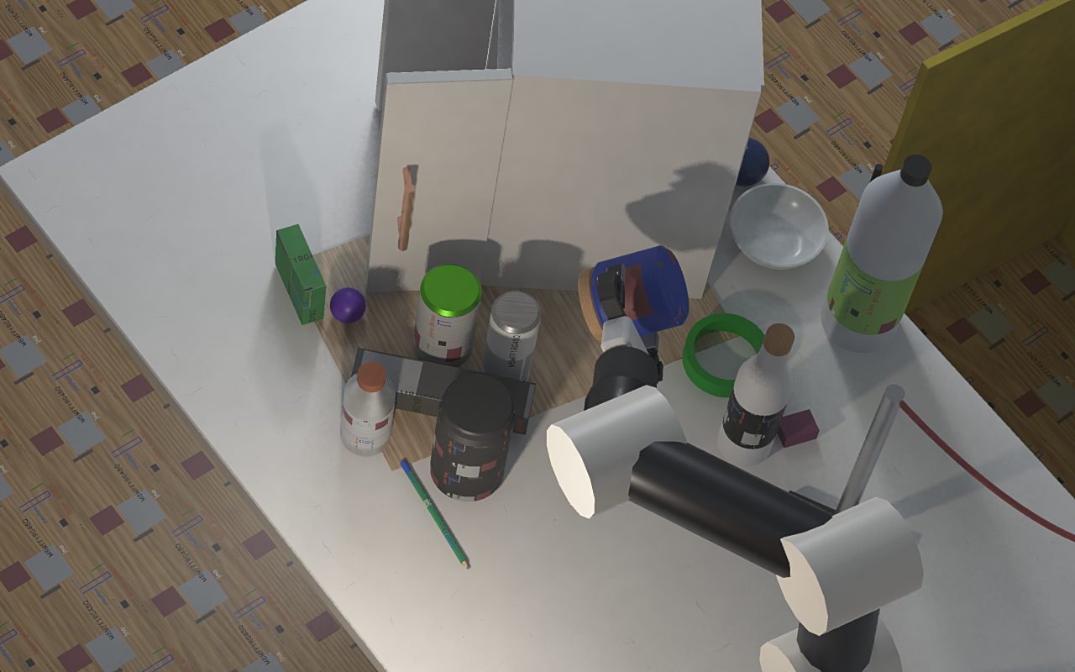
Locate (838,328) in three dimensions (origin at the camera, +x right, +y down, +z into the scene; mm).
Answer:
(335, -9, 3282)

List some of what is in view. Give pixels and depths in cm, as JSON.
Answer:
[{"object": "pencil", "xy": [434, 513], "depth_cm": 313.7}]

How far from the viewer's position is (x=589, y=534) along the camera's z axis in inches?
124.14

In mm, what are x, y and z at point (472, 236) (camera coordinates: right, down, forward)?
(-71, -108, 3195)

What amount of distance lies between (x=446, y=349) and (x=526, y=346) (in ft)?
0.322

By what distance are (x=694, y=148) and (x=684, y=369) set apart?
0.311 metres

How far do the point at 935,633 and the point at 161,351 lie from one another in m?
0.889

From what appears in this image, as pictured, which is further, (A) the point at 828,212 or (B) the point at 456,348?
(A) the point at 828,212

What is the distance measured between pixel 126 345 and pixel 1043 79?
1.411 m

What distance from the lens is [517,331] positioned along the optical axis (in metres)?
3.116

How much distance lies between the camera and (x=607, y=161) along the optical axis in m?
3.081

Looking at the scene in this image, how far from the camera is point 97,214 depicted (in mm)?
3294

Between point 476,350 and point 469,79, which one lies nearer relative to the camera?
point 469,79

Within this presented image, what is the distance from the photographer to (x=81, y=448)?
4.175 meters

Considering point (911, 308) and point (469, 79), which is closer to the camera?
point (469, 79)

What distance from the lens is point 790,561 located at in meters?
2.781

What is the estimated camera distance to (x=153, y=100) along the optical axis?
3.379 metres

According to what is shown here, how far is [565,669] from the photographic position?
307.1 centimetres
